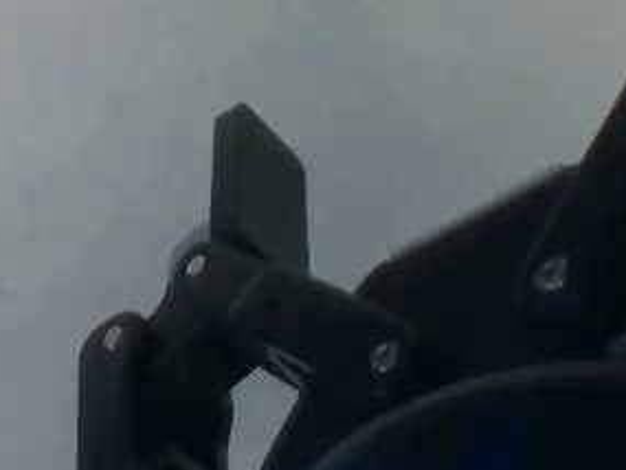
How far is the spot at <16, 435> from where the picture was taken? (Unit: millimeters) Close to 518 millimeters.
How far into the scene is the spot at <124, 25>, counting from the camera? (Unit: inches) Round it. Looks like 16 inches.
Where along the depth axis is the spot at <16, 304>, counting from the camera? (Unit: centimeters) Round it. Depth: 48 centimeters.
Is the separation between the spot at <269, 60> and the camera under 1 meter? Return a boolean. true
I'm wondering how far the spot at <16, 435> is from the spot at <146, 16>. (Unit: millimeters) About 188 millimeters.
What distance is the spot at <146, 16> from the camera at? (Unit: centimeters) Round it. Close to 42 centimeters.
